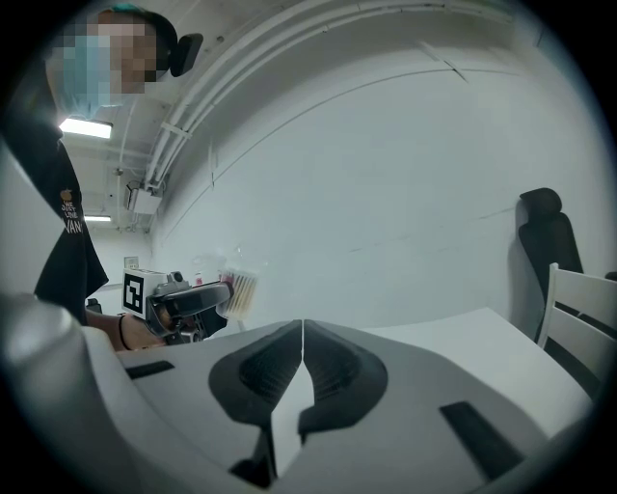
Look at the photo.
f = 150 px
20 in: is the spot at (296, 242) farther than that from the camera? Yep.
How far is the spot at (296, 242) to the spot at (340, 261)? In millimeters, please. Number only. 308
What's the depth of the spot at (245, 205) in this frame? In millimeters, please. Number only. 1152
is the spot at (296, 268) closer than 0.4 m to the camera Nope.
